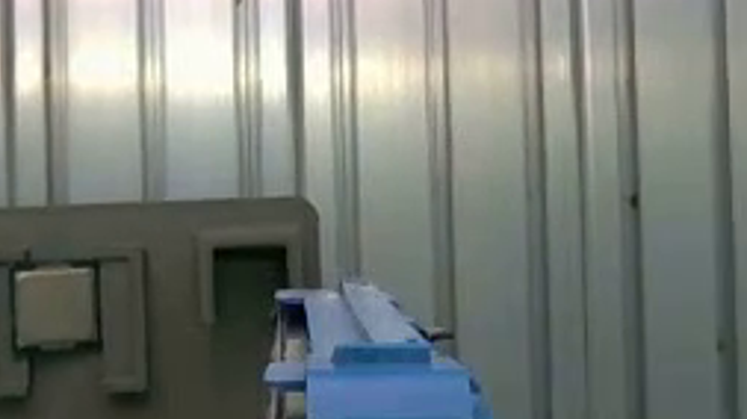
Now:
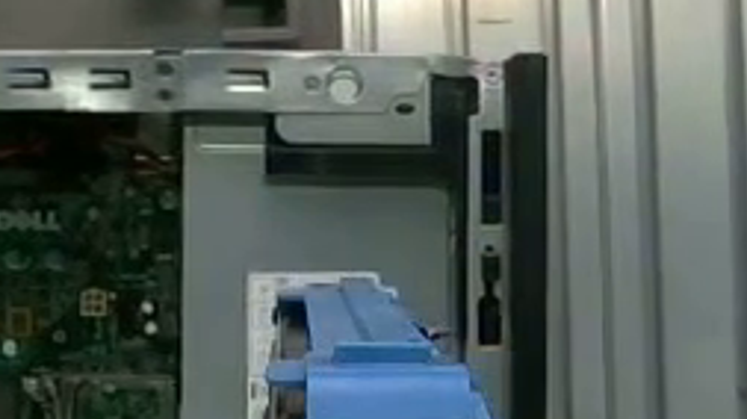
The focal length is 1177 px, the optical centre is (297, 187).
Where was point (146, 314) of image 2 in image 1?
out of view
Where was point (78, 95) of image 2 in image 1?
out of view
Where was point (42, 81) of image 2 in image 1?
out of view
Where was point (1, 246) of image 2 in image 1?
out of view
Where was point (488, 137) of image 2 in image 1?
out of view
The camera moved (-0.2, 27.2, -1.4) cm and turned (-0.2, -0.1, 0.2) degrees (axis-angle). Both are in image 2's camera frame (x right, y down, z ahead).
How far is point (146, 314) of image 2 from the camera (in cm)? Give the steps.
Same point in image 1: out of view, so can't triangulate
Depth ≈ 47.0 cm
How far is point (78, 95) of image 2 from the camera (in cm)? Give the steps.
Same point in image 1: out of view, so can't triangulate
Depth ≈ 32.1 cm
